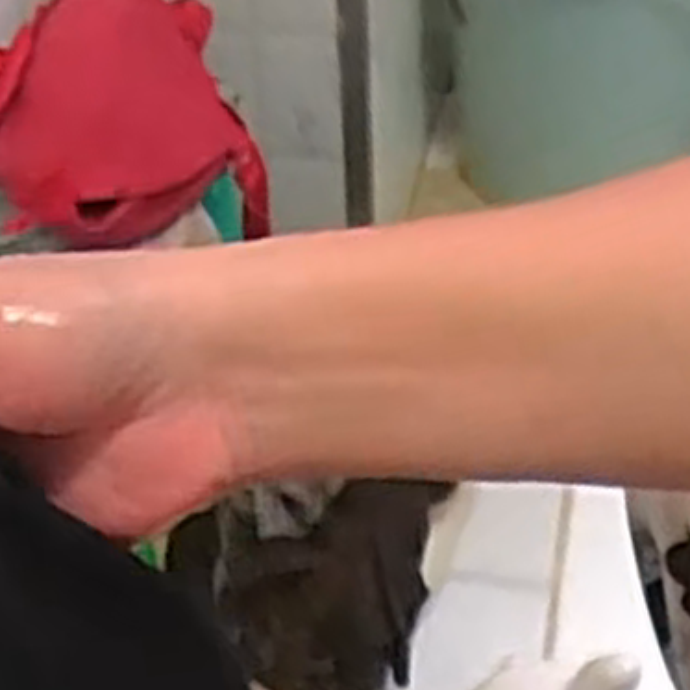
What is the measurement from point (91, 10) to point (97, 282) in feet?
1.611

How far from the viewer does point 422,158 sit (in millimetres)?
1169

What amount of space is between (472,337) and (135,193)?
1.348 ft

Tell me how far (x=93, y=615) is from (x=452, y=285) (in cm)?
11.4

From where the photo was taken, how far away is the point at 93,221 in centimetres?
70.9

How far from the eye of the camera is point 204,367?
33.1 cm

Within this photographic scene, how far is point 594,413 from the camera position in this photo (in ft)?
1.123

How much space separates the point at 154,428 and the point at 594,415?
0.103 metres

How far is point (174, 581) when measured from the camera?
34.9 centimetres

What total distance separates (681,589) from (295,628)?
372mm

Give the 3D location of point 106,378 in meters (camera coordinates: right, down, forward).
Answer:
(-0.054, 0.007, 0.321)

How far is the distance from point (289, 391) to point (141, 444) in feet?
0.120

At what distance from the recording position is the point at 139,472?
33.5cm

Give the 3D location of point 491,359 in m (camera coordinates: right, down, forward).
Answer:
(0.034, 0.003, 0.339)

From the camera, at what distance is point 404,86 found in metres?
1.087

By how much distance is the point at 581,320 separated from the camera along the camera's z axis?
0.338 metres

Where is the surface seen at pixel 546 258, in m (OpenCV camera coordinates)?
(0.048, -0.021, 0.344)

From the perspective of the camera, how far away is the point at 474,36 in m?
1.094
